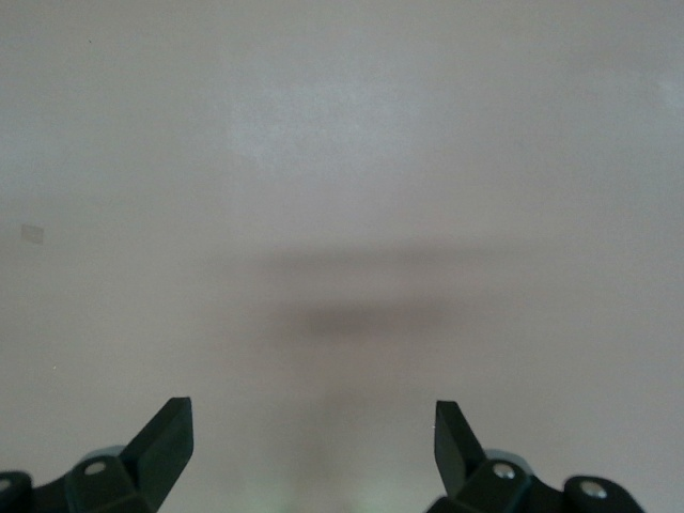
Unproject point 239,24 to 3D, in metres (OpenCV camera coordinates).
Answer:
(-0.127, -0.284, 0.497)

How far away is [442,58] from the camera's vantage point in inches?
19.81

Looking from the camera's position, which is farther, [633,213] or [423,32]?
[633,213]

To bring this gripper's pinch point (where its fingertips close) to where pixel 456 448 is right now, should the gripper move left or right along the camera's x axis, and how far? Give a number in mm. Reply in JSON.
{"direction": "right", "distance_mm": 43}

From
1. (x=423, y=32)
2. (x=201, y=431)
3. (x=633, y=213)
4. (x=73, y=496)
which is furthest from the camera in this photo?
(x=201, y=431)

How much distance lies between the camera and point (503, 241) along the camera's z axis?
545 millimetres

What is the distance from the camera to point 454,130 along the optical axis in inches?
20.47

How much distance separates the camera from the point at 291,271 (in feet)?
1.823

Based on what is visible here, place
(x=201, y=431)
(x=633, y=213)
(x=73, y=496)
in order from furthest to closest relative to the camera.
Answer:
1. (x=201, y=431)
2. (x=633, y=213)
3. (x=73, y=496)

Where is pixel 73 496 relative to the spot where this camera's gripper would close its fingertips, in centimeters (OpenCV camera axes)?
(-5.4, -0.3, -6.6)

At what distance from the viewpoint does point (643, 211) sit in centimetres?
53.6

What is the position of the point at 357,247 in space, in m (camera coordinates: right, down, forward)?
(0.017, -0.014, 0.549)

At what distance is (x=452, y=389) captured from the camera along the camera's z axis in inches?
23.01

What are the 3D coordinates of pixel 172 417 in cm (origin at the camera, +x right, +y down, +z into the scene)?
(-5.6, 5.2, 13.3)

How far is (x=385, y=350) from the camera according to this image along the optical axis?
0.574 metres

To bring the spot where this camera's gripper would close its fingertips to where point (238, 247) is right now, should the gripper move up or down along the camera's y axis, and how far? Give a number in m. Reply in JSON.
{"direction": "up", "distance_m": 0.074}

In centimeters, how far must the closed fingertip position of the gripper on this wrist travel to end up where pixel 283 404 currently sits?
45.9

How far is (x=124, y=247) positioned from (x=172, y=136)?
16.3cm

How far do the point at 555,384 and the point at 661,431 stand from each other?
17.5 cm

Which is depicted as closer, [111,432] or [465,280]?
[465,280]

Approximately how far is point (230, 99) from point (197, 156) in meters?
0.083

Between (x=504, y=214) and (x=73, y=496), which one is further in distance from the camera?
(x=504, y=214)

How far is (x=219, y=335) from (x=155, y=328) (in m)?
0.090

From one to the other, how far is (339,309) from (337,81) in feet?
0.962

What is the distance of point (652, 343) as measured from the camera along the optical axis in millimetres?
569

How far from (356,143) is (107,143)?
319mm

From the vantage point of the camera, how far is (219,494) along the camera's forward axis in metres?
0.619
